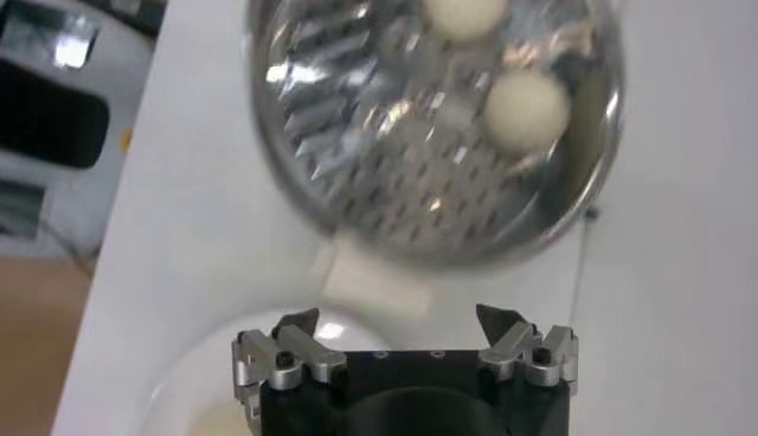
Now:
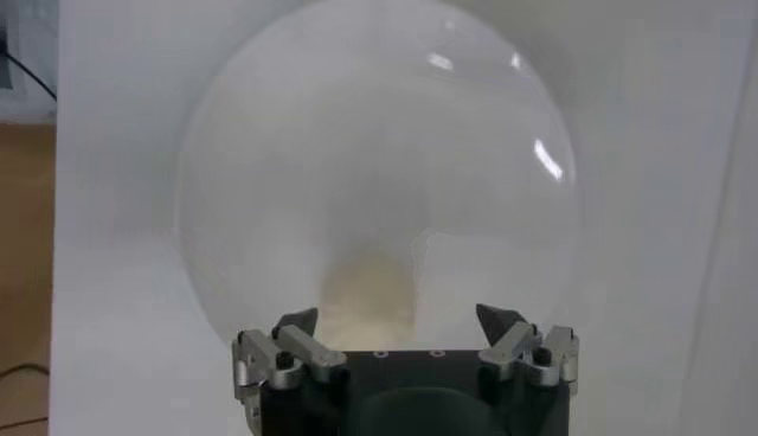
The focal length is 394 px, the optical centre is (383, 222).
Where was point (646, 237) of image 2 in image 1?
out of view
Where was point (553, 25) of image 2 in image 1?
[417, 312]
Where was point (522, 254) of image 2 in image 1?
out of view
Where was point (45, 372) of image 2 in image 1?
out of view
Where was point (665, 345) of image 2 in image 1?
out of view
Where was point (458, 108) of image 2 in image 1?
hidden
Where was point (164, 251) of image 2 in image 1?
out of view
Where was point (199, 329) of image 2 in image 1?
out of view
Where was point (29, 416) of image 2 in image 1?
out of view
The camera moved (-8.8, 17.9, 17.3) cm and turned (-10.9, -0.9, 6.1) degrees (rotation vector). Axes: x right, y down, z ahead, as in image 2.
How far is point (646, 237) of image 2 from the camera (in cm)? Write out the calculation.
In image 1: out of view, so can't triangulate
Estimated depth ~ 38.2 cm
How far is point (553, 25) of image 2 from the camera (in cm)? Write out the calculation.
In image 1: (417, 312)
Lens distortion: small
Corrected for the turn = (417, 312) rotated by (10.9, 0.9, -6.1) degrees = (428, 231)
Disparity in y = 231 - 25 = 206 px
Pixels from centre = 231 - 222 = 9 px
Depth = (focal length * move down - pixels from centre * move ahead) / disparity = (394 * 17.9 - 9 * 17.3) / 206 = (7052.6 - 155.7) / 206 = 6896.9 / 206 = 33.5 cm
